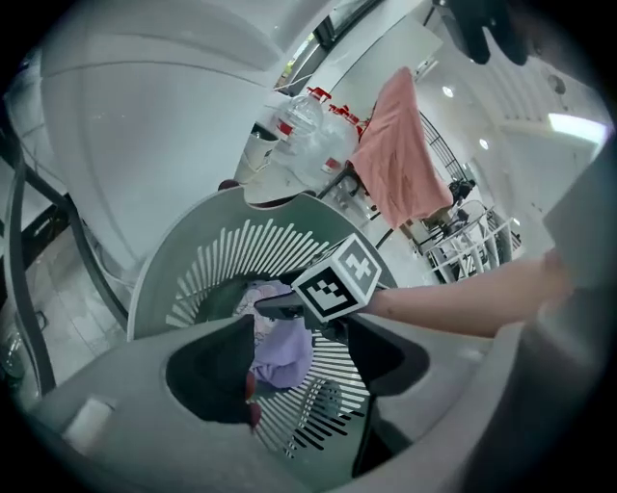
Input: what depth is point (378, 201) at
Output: 0.739 m
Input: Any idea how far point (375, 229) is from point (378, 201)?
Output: 0.594 m
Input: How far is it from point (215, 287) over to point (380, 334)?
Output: 0.341 m
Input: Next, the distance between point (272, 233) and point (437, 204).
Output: 0.837 m
